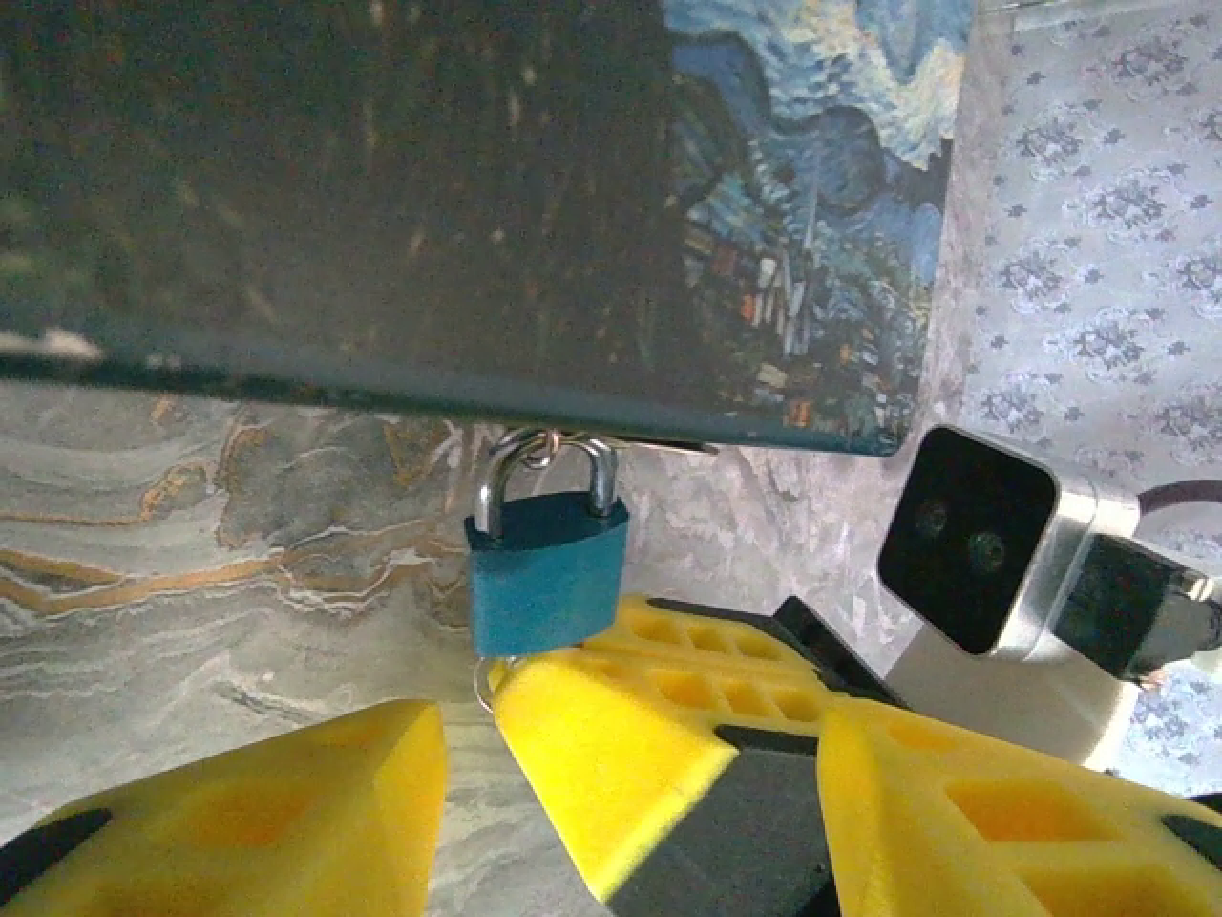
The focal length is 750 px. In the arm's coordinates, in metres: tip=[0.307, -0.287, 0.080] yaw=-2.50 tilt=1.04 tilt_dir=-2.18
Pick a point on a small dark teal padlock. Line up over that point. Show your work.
Small dark teal padlock: pixel (548, 553)
Going straight down, the gripper lands at: (310, 631)
Gap right in the picture ≈ 0.016 m
Gap up in the picture ≈ 0.016 m
Picture right, in the arm's axes = (cos(yaw), sin(yaw)) = (cos(-2.50), sin(-2.50)) = (-0.801, -0.598)
Picture up, in the arm's axes = (-sin(yaw), cos(yaw)) = (0.598, -0.801)
Move = gap right × picture right + gap up × picture up = 0.016 × (-0.801, -0.598) + 0.016 × (0.598, -0.801) = (-0.003, -0.022) m
Target = tip + move = (0.307, -0.287) + (-0.003, -0.022) = (0.304, -0.309) m
Distance to move = √((-0.003)² + (-0.022)²) = 0.022 m
Lined up to begin with (within 0.02 m)? 0.022 ≥ 0.02, so no
